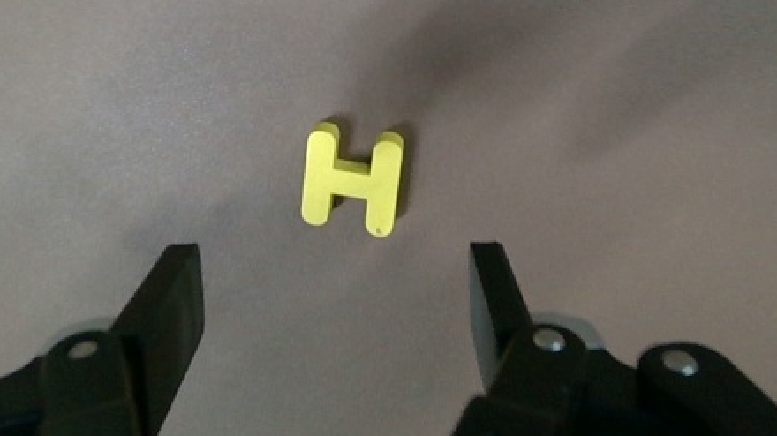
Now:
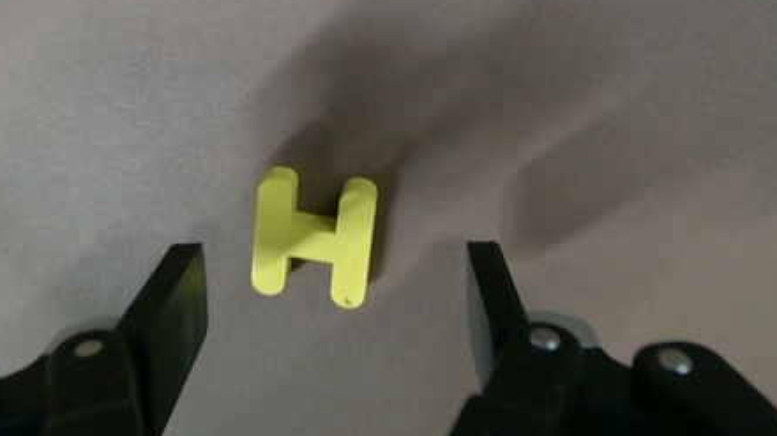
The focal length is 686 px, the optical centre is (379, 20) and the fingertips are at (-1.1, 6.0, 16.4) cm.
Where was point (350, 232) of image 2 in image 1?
[382, 175]
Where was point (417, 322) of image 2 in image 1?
[435, 251]
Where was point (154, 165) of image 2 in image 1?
[223, 119]
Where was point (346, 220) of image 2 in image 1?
[378, 165]
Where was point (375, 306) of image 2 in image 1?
[401, 236]
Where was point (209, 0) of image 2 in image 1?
out of view
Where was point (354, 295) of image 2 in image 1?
[384, 226]
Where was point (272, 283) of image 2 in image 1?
[318, 215]
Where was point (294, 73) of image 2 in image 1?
[338, 46]
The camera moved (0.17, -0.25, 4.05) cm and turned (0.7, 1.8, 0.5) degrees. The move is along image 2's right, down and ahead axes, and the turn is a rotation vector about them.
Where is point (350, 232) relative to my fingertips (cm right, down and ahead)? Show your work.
In image 1: (382, 175)
Lens distortion: small
Without the rotation = (382, 175) rotated by (-0.7, -1.8, -0.5) degrees = (362, 184)
Parallax in y = 184 − 232 = -48 px
Pixels from centre = 184 − 20 = 164 px
Depth = (focal length × move down − pixels from centre × move ahead) / parallax = (686 × (-0.25) − 164 × 4.05) / (-48) = (-171.5 − 664.2) / (-48) = -835.7 / (-48) = 17.4 cm
Right of the camera = (x − centre x) × depth / focal length = (350 − 379) × 17.4 / 686 = -0.7 cm
Down from the camera = (y − centre y) × depth / focal length = (232 − 20) × 17.4 / 686 = 5.4 cm
Offset = (right, down, depth) − fingertips = (-0.7, 5.4, 17.4) − (-1.1, 6.0, 16.4) = (0.4, -0.6, 1.0) cm
Is that point where the fingertips would close? maybe
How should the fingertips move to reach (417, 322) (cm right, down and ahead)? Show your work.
In image 1: (435, 251)
Lens distortion: small
Without the rotation = (435, 251) rotated by (-0.7, -1.8, -0.5) degrees = (416, 259)
Parallax in y = 259 − 322 = -63 px
Pixels from centre = 259 − 20 = 239 px
Depth = (focal length × move down − pixels from centre × move ahead) / parallax = (686 × (-0.25) − 239 × 4.05) / (-63) = (-171.5 − 967.95) / (-63) = -1139.45 / (-63) = 18.1 cm
Right of the camera = (x − centre x) × depth / focal length = (417 − 379) × 18.1 / 686 = 1.0 cm
Down from the camera = (y − centre y) × depth / focal length = (322 − 20) × 18.1 / 686 = 8.0 cm
Offset = (right, down, depth) − fingertips = (1.0, 8.0, 18.1) − (-1.1, 6.0, 16.4) = (2.1, 2.0, 1.7) cm
Is that point where the fingertips would close? no
